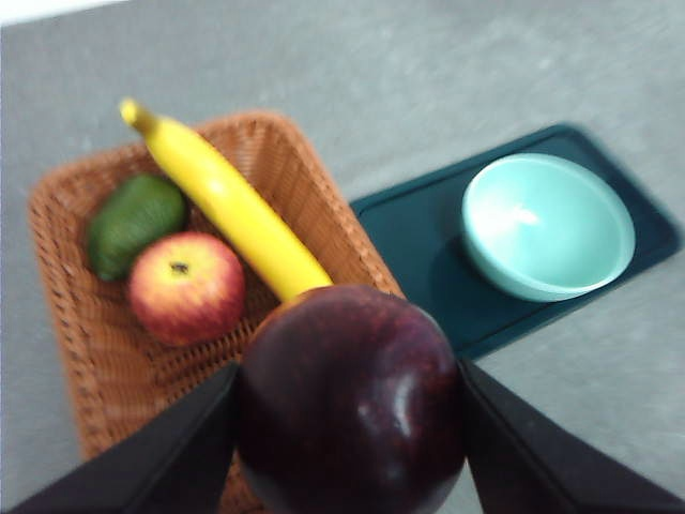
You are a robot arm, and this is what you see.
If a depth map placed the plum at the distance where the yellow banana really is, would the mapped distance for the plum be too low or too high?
too high
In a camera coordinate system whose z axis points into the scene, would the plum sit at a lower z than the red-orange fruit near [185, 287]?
yes
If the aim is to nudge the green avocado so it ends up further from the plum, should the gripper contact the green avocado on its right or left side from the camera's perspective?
right
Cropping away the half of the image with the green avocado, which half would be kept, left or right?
right
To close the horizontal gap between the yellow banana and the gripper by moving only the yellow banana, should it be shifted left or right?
right
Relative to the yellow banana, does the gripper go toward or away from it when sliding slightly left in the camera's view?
toward
